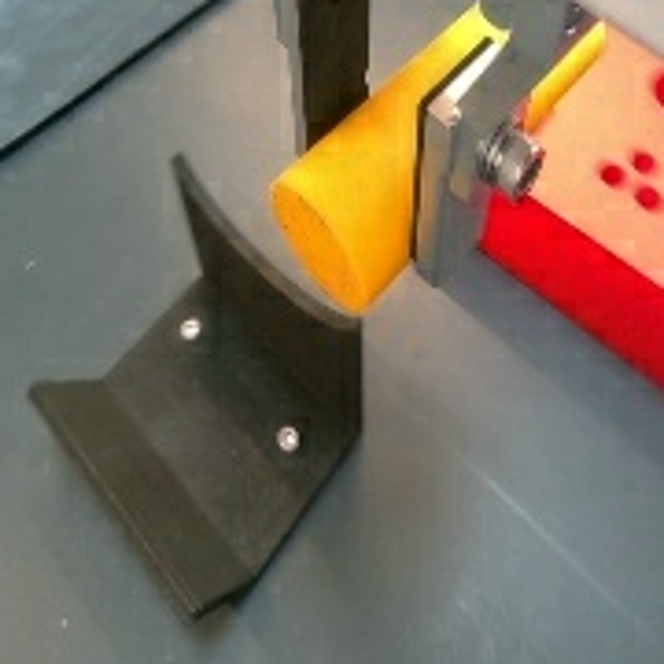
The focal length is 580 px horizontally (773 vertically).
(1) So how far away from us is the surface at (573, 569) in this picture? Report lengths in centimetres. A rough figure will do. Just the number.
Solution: 26
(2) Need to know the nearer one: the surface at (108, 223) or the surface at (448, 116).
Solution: surface at (448, 116)
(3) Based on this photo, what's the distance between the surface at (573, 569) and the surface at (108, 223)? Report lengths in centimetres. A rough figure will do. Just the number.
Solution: 31
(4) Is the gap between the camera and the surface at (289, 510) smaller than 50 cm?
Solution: yes
